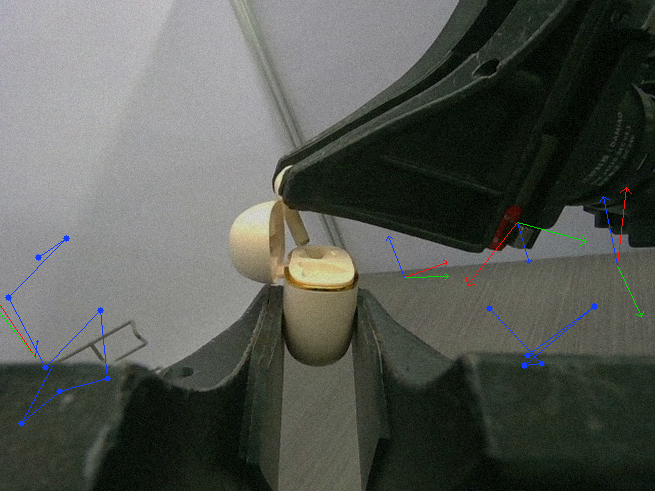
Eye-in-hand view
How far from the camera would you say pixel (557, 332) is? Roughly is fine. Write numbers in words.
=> fifty-seven centimetres
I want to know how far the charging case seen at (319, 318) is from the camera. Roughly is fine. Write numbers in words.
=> eleven centimetres
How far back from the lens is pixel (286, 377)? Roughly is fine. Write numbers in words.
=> seventy-three centimetres
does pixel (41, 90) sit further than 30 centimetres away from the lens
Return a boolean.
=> true
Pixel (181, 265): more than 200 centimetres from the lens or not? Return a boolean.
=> false
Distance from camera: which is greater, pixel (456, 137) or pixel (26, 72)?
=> pixel (26, 72)
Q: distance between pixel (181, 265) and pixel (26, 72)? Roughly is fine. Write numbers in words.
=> forty centimetres
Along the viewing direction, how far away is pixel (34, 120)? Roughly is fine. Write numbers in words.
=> sixty-two centimetres
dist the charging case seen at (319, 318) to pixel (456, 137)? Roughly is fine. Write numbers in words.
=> eight centimetres
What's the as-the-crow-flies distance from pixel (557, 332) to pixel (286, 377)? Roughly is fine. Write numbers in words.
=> forty-five centimetres
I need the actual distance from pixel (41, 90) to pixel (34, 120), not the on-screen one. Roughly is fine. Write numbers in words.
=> five centimetres
